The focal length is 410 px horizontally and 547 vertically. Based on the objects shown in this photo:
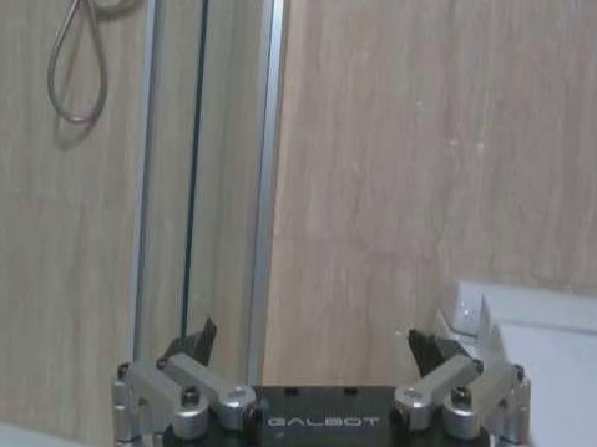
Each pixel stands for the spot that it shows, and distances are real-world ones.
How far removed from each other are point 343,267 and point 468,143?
320 millimetres

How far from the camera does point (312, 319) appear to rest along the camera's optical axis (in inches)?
33.53

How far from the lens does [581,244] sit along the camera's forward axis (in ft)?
2.655

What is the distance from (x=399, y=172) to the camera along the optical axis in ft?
2.784

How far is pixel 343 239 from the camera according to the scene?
2.812ft

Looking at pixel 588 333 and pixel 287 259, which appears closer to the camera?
pixel 588 333

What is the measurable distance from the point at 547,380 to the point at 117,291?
86.4 cm

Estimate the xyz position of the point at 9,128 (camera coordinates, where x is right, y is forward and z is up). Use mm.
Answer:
(-710, 981, 174)

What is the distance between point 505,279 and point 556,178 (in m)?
0.184

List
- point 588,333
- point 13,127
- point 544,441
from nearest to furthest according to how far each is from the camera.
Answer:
point 544,441 → point 588,333 → point 13,127

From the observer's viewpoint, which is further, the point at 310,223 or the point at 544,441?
the point at 310,223

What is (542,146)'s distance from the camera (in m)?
0.818

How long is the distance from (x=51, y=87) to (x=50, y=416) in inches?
23.47

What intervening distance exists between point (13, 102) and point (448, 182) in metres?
1.029

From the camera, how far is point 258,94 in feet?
2.765

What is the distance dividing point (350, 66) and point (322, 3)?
0.412 ft

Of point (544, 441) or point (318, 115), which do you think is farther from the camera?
point (318, 115)

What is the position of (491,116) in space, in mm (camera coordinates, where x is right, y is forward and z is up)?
(394, 829, 165)

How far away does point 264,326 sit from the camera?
86.3 cm

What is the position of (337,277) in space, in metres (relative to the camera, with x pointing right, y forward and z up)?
(0.078, 0.853, -0.084)

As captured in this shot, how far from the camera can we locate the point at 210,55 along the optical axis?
504 millimetres

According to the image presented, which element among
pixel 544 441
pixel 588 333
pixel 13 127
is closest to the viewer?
pixel 544 441

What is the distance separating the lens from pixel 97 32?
0.952 m
